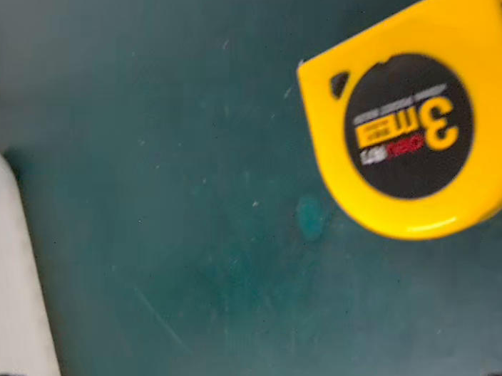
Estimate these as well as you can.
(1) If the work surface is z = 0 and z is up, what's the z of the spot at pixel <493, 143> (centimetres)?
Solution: 2.5 cm
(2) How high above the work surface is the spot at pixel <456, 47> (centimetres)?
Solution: 2.5 cm
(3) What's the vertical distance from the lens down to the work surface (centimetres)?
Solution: 14.7 cm
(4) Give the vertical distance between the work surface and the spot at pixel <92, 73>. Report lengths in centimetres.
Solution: 0.0 cm
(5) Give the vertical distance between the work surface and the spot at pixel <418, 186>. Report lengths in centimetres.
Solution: 2.7 cm
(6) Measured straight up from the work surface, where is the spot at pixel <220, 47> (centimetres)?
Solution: 0.0 cm
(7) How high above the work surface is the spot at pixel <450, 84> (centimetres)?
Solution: 2.6 cm
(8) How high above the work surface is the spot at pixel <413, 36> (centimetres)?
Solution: 2.5 cm
